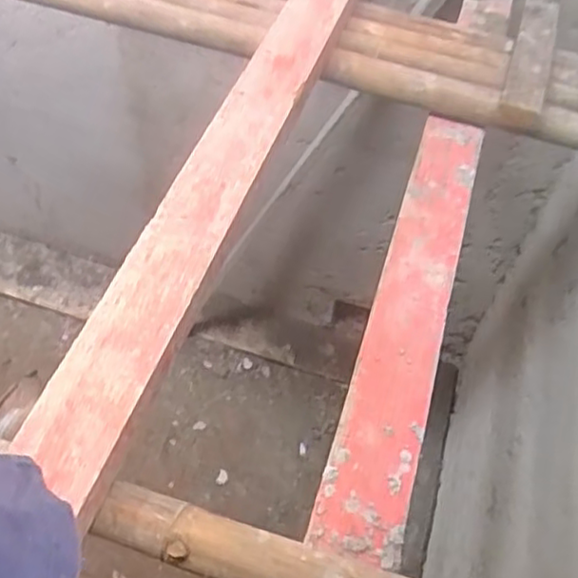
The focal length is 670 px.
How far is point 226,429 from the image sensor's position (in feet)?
8.109

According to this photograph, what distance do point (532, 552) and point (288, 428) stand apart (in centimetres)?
133.3

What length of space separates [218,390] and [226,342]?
0.191 meters

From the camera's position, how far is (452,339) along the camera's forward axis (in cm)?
252.2

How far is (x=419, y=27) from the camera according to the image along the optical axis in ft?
3.747

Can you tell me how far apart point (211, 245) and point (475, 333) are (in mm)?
1832

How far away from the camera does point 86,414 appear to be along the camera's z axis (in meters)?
0.638

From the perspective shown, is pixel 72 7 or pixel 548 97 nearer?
pixel 548 97

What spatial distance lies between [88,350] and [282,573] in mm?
282

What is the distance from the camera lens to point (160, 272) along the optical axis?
0.740 meters

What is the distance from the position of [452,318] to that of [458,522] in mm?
789

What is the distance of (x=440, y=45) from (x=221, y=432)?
1.727m

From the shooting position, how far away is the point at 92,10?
3.730ft

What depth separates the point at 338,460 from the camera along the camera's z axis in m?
0.733

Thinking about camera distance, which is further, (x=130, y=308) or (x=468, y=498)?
(x=468, y=498)

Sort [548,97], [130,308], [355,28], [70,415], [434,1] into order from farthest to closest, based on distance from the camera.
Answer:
[434,1] > [355,28] > [548,97] > [130,308] > [70,415]

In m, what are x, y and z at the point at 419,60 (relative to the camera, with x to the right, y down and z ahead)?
(0.213, -0.373, 1.084)

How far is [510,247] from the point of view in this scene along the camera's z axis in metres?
2.075

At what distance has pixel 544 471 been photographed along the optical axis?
1300 mm

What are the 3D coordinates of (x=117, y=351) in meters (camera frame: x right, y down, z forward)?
(-0.172, 0.062, 0.678)

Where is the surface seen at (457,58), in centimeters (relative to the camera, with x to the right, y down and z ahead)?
(27.4, -37.5, 108.1)

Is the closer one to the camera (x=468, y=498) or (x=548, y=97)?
(x=548, y=97)

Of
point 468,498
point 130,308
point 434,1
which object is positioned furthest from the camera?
point 468,498
